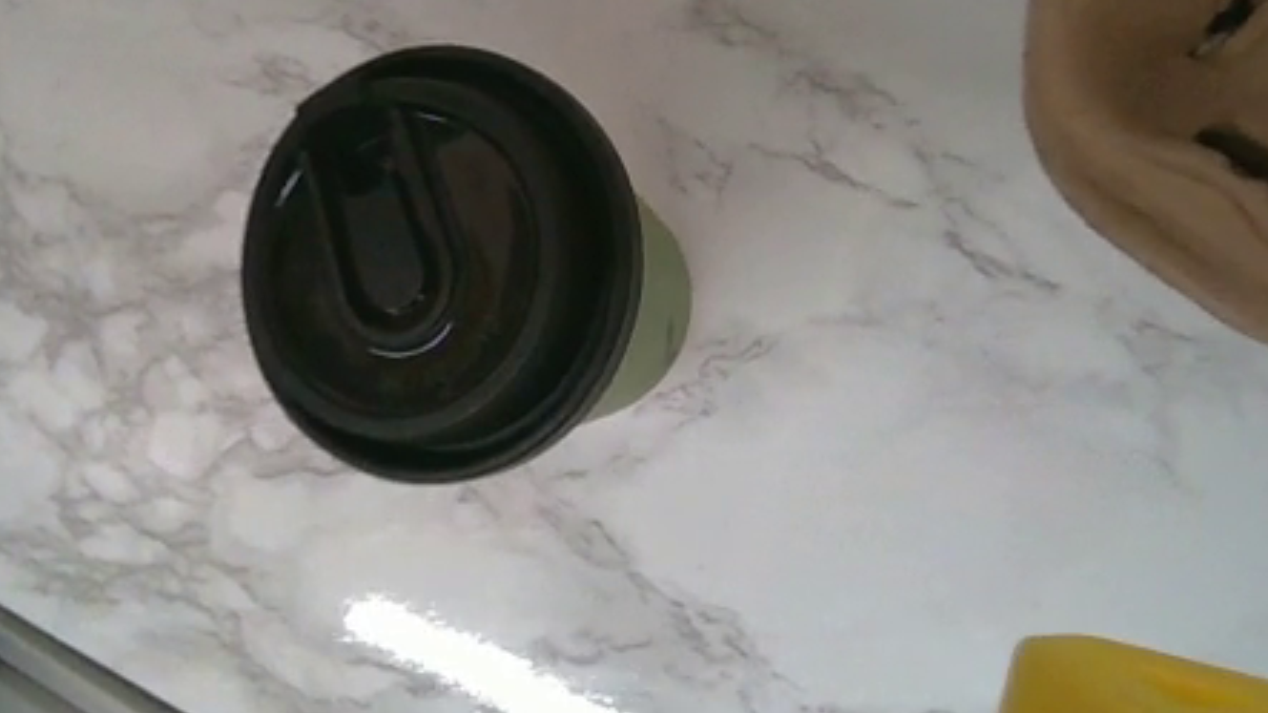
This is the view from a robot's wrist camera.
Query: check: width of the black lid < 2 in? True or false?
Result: false
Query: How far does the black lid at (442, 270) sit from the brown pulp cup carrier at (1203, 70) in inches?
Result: approx. 6.8 in
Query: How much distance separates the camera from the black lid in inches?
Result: approx. 8.4 in
